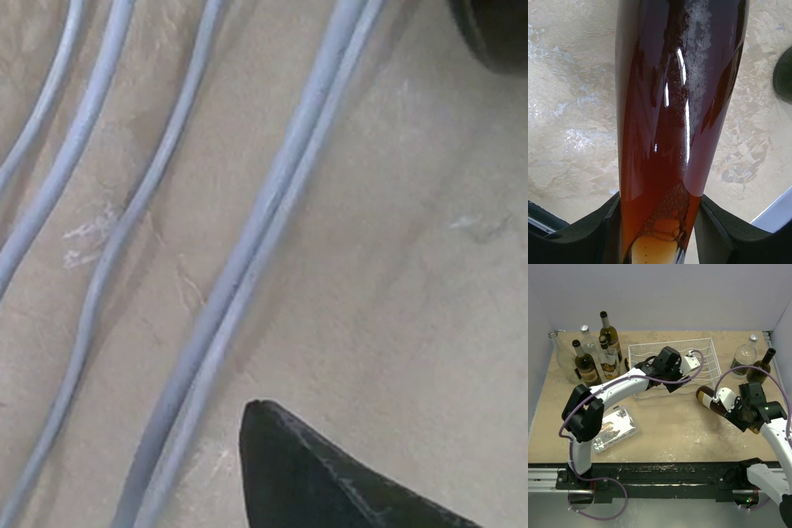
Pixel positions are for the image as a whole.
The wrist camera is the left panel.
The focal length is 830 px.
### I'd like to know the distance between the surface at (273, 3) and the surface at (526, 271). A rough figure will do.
Estimated: 10 cm.

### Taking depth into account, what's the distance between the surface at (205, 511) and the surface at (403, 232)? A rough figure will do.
I'd say 11 cm.

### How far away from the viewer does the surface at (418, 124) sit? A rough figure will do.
Somewhere near 25 cm.

